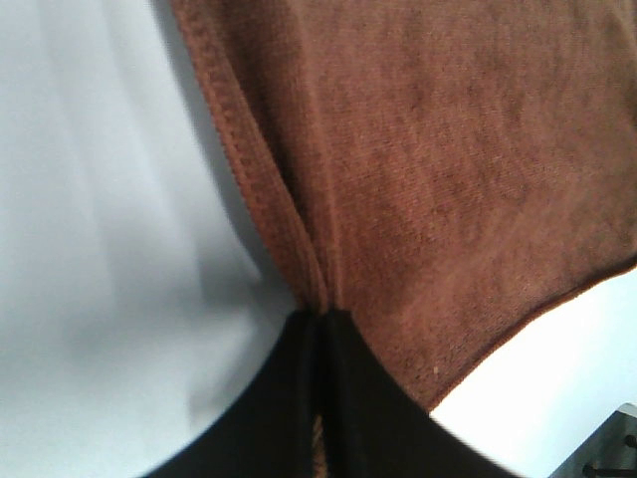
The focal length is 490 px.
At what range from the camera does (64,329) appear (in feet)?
0.34

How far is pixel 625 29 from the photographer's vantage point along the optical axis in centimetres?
25.2

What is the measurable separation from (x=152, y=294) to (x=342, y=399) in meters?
0.06

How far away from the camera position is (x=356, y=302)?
147mm

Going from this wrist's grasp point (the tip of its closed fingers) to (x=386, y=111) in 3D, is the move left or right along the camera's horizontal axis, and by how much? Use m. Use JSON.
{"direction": "right", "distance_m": 0.021}

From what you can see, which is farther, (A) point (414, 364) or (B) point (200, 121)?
(A) point (414, 364)

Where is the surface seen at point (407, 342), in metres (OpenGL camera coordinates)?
(0.031, -0.042, -0.167)

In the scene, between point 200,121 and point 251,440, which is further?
point 200,121

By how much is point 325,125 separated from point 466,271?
0.09m

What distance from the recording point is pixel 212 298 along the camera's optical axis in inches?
4.91

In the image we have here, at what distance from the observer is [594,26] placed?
23.2 centimetres

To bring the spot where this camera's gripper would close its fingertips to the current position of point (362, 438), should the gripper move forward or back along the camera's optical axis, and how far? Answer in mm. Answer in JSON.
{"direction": "back", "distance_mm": 53}

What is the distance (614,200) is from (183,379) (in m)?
0.25

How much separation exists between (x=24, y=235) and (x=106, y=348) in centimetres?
3.0

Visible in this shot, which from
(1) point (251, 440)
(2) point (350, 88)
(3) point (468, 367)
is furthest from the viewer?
(3) point (468, 367)

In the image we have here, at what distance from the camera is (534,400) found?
9.67 inches

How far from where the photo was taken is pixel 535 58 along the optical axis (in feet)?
0.67

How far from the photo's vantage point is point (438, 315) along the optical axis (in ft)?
0.59

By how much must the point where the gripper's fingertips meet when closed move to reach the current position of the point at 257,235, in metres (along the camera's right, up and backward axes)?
(-0.016, 0.027, -0.010)

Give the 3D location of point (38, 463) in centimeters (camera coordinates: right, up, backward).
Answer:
(-5.9, -5.2, -10.4)

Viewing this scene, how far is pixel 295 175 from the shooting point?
0.13 meters

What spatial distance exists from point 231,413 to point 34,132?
66 millimetres

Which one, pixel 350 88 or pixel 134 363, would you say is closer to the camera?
pixel 134 363

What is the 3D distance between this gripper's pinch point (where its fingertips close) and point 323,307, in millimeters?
11

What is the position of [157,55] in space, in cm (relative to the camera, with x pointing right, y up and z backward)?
(-3.5, 3.6, -10.9)

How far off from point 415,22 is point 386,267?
0.254 feet

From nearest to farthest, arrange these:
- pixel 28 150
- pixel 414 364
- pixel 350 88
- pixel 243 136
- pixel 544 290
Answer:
1. pixel 28 150
2. pixel 243 136
3. pixel 350 88
4. pixel 414 364
5. pixel 544 290
